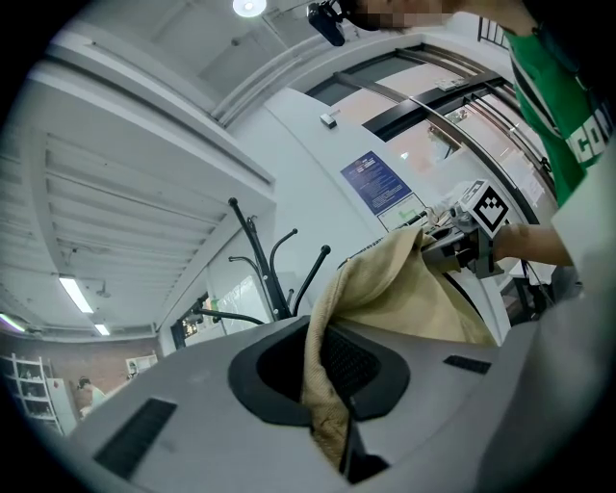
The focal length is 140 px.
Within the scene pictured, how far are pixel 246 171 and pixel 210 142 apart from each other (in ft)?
1.260

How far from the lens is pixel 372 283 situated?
115 millimetres

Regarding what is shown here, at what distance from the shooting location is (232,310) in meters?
0.721

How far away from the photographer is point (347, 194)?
993 mm

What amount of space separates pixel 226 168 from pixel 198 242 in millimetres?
1178

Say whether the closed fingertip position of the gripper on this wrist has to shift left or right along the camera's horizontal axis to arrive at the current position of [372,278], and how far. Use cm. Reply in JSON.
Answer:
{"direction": "right", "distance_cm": 4.3}

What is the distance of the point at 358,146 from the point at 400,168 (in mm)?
394

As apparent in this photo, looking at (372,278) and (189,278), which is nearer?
(372,278)

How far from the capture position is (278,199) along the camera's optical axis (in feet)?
4.248

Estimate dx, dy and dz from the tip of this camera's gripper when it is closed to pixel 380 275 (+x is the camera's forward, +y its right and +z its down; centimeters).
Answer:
(0.6, 5.2, -2.8)

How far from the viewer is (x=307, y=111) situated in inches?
52.83

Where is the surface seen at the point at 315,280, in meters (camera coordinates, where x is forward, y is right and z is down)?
(1.009, 0.030, 0.244)

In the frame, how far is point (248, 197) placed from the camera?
3.619ft

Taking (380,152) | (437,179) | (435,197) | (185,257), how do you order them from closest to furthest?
(435,197) < (380,152) < (437,179) < (185,257)

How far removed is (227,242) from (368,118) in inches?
84.01

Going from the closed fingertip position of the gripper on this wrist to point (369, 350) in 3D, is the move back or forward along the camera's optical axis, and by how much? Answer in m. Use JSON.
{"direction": "back", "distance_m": 0.049}

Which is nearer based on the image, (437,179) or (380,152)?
(380,152)

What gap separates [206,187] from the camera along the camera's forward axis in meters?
0.832

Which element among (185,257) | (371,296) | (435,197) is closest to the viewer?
(371,296)

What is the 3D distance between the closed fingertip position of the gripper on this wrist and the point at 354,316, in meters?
0.032

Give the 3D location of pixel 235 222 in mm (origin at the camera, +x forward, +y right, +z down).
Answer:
(1379, -774, -240)

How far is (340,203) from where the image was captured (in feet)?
3.334

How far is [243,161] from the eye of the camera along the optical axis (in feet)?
3.489

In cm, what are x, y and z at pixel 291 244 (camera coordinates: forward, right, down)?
(115.5, -15.9, -1.8)

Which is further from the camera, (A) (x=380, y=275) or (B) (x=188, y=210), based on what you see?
(B) (x=188, y=210)

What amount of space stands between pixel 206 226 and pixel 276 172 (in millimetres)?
987

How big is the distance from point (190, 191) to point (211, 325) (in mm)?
1106
